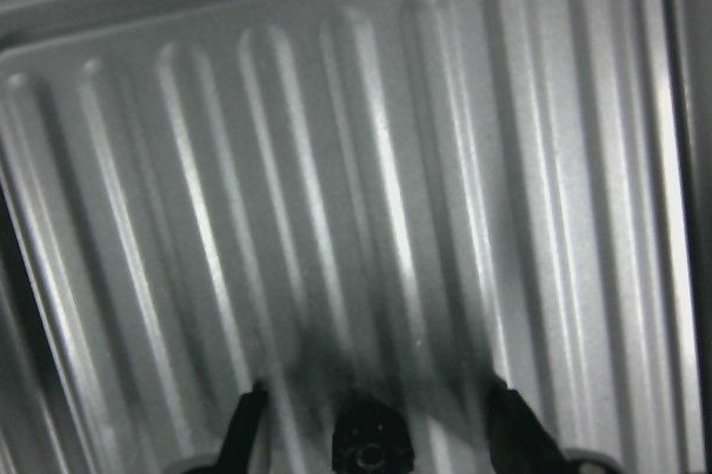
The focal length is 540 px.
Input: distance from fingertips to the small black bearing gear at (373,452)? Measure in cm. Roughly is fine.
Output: 2
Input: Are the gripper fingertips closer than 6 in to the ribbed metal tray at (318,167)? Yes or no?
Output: yes
